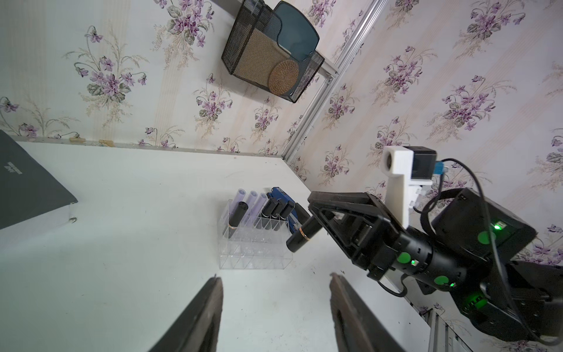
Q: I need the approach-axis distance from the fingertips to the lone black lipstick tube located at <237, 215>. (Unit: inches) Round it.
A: Approx. 9 inches
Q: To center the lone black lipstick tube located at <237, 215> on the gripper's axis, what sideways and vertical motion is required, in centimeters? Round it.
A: Left by 7 centimeters, down by 14 centimeters
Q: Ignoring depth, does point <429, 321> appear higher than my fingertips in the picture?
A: No
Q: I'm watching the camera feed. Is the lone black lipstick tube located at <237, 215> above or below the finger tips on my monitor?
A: Above
